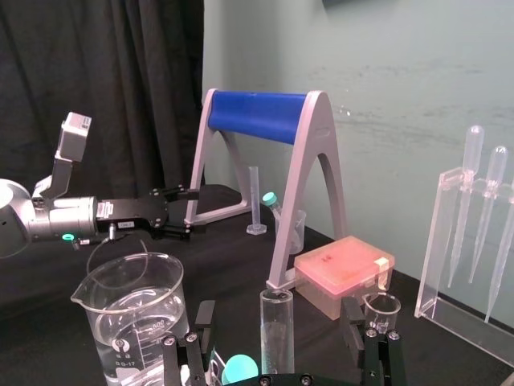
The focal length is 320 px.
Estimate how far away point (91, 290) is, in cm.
29.9
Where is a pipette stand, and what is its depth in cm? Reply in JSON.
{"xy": [297, 120], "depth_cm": 42.9}
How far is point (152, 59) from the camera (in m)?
0.912
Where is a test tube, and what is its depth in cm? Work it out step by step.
Pixel: (255, 228)
Edge pixels: (256, 166), (256, 235)
Apparent size = 235 - 166 = 69 px
Real size ≈ 13.8 cm
Distance from the camera = focal length * real size / apparent size = 320 * 13.8 / 69 = 64.0 cm
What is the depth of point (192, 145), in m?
1.017
